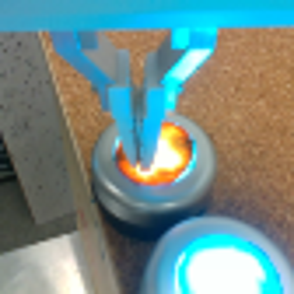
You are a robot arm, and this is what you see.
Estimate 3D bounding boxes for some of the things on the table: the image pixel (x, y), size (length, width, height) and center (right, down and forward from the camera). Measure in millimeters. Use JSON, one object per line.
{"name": "round silver push light", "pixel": [141, 204], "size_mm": [64, 51, 41], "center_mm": [5, 19, 198]}

